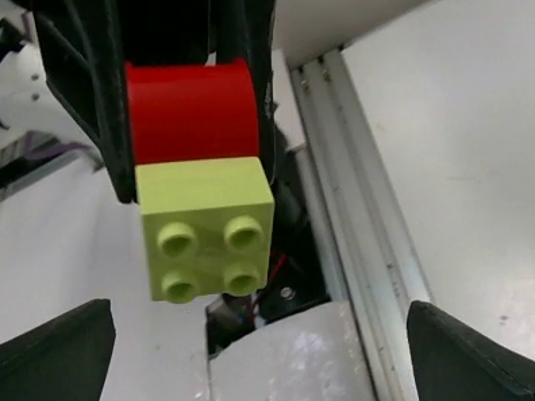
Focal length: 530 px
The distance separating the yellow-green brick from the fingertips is 3.9 cm.
